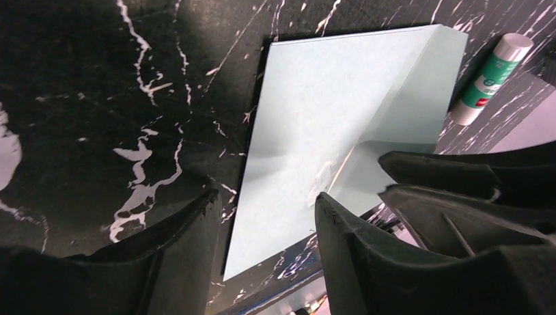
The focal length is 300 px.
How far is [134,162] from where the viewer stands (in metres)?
0.11

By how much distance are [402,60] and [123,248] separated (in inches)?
6.29

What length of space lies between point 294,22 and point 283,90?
0.03m

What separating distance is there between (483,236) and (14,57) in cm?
22.5

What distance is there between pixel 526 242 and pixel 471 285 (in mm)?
177

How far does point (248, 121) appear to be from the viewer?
0.13 m

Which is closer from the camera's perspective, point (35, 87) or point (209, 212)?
point (35, 87)

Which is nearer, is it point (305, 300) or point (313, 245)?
point (313, 245)

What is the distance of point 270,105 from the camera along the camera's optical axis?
128 millimetres

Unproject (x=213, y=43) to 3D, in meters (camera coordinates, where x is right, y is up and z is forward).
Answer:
(-0.020, 0.036, 0.093)

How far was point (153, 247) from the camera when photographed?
0.07 metres

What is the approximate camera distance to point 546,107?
0.57 meters

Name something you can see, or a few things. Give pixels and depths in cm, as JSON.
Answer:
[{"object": "green-and-white glue stick", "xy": [491, 76], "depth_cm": 23.4}, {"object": "envelope", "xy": [315, 102], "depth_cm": 14.5}]

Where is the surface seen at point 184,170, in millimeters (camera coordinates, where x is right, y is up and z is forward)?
(-41, -6, 128)

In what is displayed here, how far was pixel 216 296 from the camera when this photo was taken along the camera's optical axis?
0.29 meters

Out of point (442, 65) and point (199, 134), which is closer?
point (199, 134)

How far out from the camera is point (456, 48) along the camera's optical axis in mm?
166

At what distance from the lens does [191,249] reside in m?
0.09
